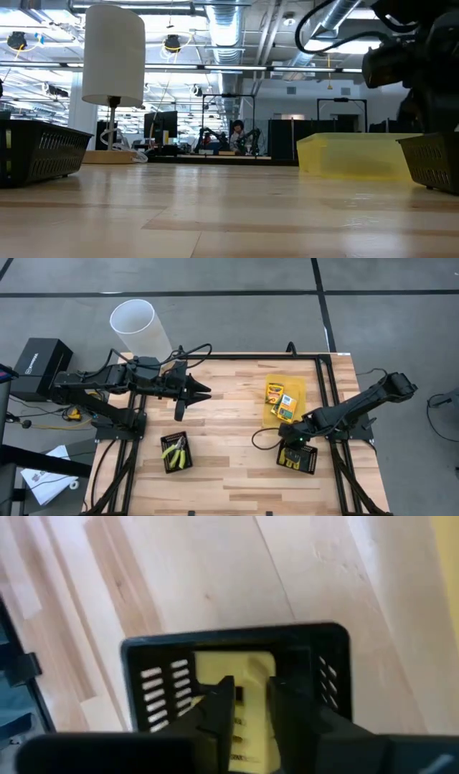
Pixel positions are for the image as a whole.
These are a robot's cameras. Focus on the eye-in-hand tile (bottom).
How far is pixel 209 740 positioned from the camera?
0.155 feet

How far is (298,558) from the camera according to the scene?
0.136 m

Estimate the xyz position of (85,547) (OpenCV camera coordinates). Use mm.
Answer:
(-122, -83, 195)

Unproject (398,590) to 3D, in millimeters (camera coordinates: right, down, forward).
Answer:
(88, -29, 120)

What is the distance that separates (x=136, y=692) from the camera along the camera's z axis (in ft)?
0.424

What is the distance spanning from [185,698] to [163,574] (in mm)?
91

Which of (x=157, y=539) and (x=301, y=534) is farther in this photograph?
(x=157, y=539)

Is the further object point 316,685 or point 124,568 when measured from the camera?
point 124,568

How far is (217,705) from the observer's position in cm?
7.5

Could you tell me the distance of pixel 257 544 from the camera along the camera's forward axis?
5.65 inches

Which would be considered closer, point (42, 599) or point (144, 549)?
point (144, 549)

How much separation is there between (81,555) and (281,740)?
8.50 inches

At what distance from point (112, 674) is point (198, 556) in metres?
0.127

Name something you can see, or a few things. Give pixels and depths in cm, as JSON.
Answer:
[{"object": "yellow box", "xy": [246, 704], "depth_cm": 11.3}]

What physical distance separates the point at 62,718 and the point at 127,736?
0.266 m

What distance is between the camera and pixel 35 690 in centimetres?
25.0

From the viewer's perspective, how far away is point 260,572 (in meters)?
0.145

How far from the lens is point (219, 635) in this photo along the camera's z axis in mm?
105
